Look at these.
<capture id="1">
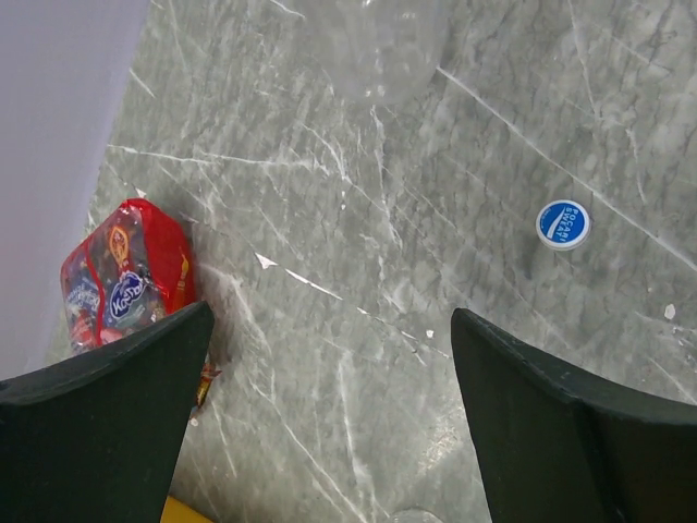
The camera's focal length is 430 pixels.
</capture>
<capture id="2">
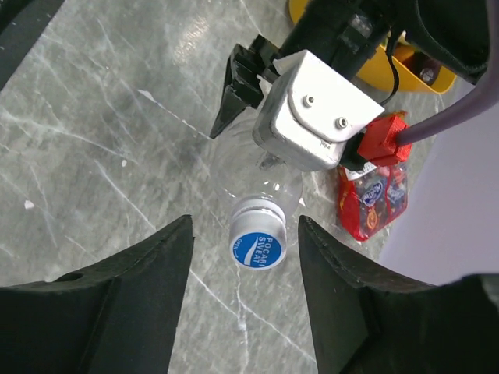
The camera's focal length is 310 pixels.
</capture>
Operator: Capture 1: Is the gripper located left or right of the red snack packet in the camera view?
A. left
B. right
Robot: B
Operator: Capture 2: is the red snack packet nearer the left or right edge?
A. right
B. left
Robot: A
